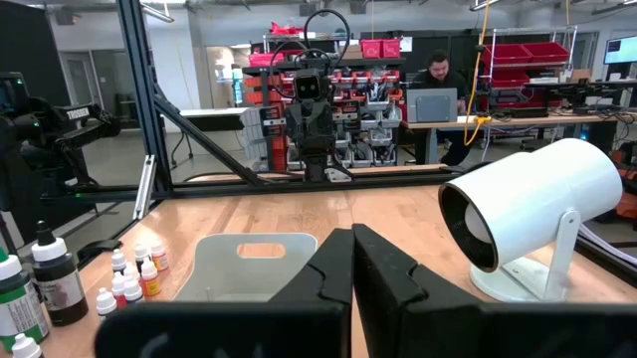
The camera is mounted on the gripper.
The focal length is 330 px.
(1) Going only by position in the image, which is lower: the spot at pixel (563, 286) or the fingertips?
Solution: The spot at pixel (563, 286)
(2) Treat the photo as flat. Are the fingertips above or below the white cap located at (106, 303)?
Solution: Above
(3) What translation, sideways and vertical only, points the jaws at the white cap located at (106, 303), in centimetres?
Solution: 23.8cm left; 18.6cm down
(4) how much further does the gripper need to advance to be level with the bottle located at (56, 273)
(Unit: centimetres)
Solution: ~19.1cm
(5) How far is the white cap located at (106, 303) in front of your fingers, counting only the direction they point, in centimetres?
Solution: ~17.9cm
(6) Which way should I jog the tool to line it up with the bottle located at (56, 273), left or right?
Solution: Left
